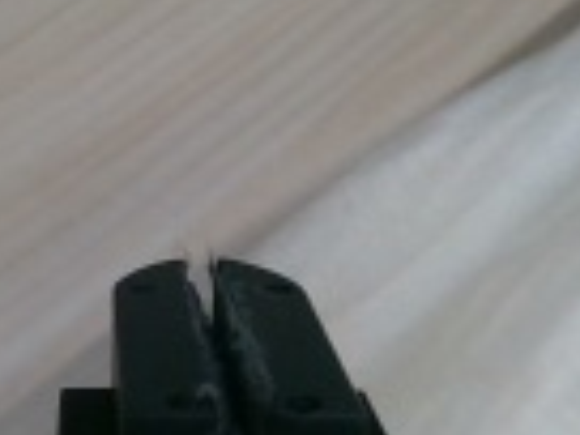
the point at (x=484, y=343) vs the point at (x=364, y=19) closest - The point at (x=484, y=343)
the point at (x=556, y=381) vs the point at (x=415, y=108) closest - The point at (x=556, y=381)
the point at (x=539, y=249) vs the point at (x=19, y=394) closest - The point at (x=19, y=394)
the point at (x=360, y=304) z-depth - 18.3 cm
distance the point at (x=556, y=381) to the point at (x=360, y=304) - 3.8 cm
